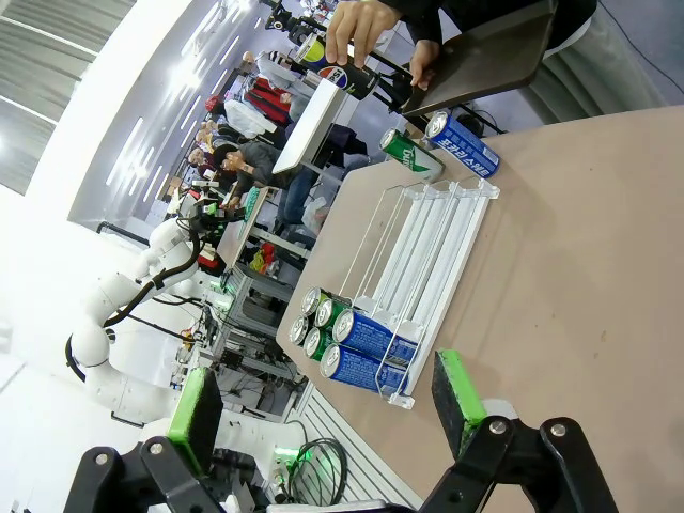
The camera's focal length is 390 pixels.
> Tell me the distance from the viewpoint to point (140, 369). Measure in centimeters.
Roughly 277 centimeters
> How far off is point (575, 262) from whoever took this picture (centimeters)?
Roughly 42 centimeters
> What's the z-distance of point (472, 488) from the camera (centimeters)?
Roughly 8 centimeters
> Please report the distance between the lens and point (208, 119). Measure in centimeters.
Roughly 438 centimeters
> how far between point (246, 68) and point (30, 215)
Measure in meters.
Roughly 3.04 meters
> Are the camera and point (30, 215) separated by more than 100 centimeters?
Yep
